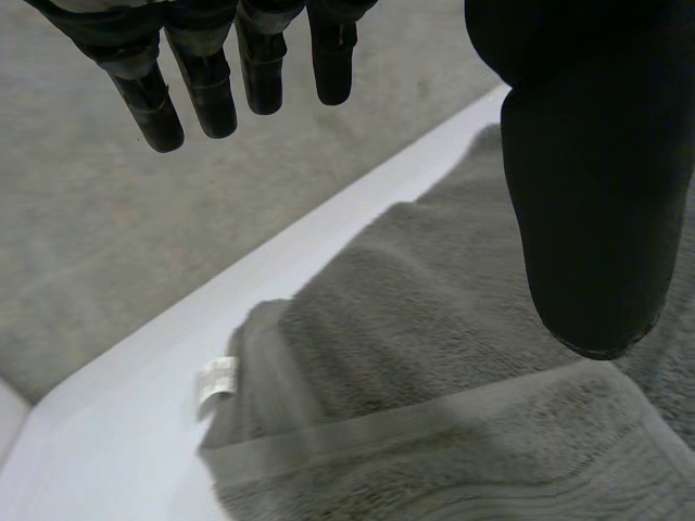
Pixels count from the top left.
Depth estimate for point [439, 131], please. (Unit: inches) ~28.8 inches
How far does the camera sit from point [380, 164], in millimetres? ~736 millimetres
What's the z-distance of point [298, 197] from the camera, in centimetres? ~69.2 centimetres
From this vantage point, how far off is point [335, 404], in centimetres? ~25.0 centimetres
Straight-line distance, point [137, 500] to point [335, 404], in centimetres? ~16.5 centimetres
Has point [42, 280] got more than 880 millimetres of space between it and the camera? No
